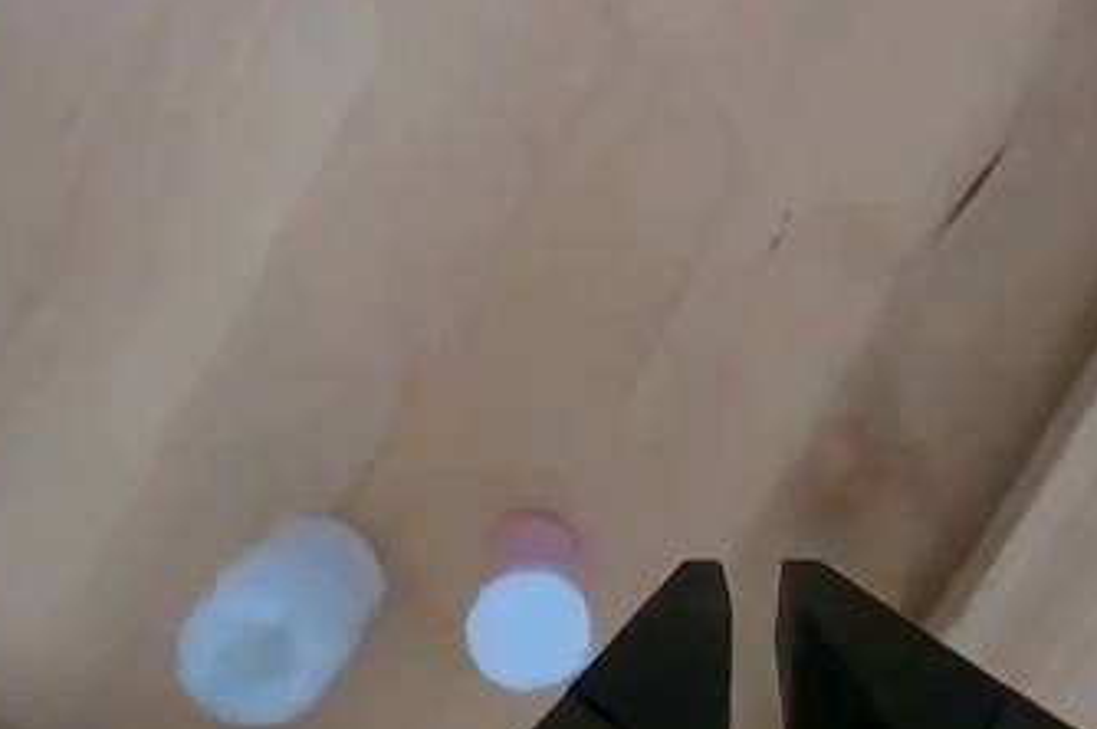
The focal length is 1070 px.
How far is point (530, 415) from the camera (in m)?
0.278
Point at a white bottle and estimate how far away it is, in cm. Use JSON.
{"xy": [267, 638], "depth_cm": 22.2}
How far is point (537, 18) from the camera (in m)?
0.262
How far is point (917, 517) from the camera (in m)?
0.291
